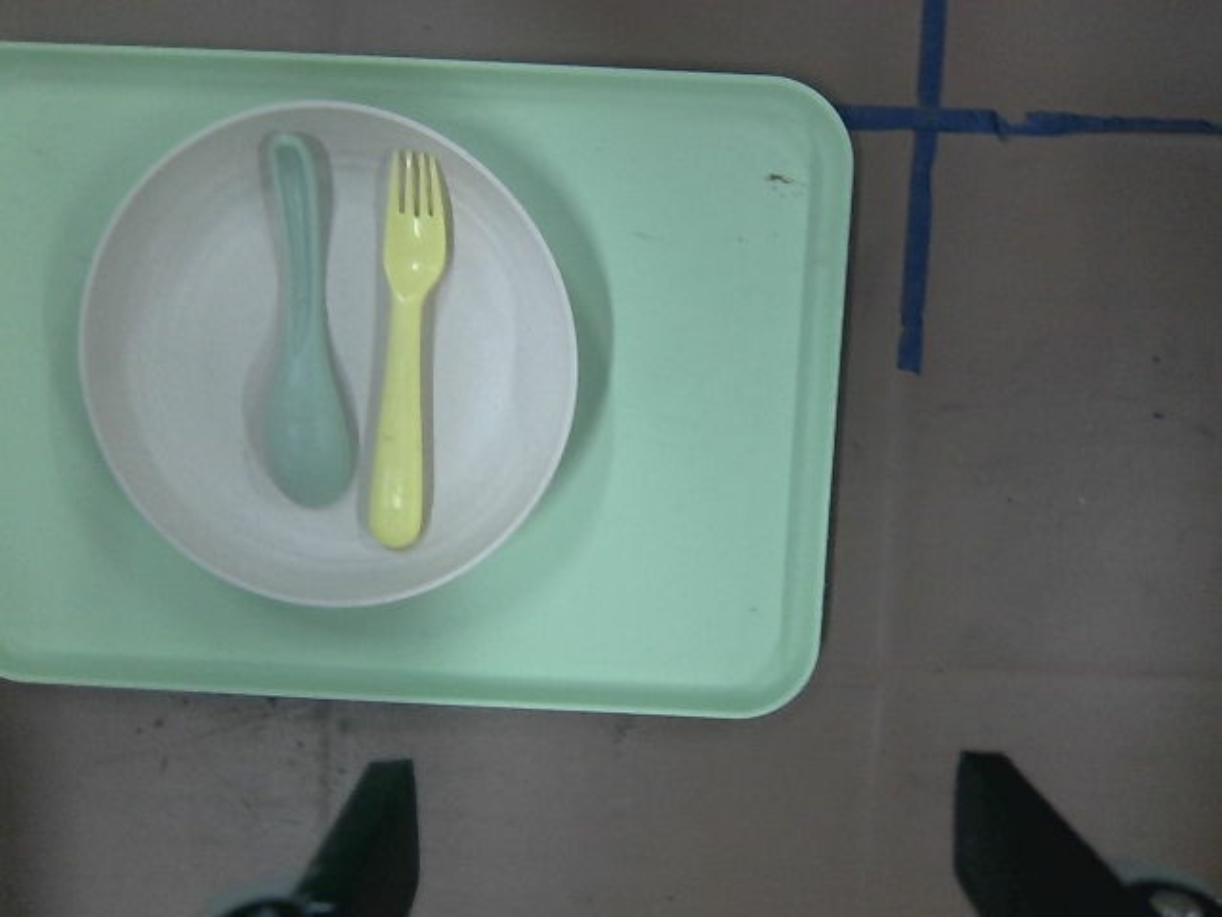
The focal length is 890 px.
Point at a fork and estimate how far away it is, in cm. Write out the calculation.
Position in the image: (413, 247)
Edges: (393, 547), (423, 153)
Size in the image = √((423 − 393)² + (547 − 153)²) = 395 px
Real size ≈ 16.3 cm
Distance = focal length × real size ÷ size in the image = 890 × 16.3 ÷ 395 = 36.7 cm
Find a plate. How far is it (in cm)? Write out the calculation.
Position in the image: (180, 291)
Edges: (328, 102), (328, 604)
Size in the image = 604 − 102 = 502 px
Real size ≈ 20.6 cm
Distance = focal length × real size ÷ size in the image = 890 × 20.6 ÷ 502 = 36.5 cm
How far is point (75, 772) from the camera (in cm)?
39.9
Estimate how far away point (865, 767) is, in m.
0.400
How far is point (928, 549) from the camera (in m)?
0.387
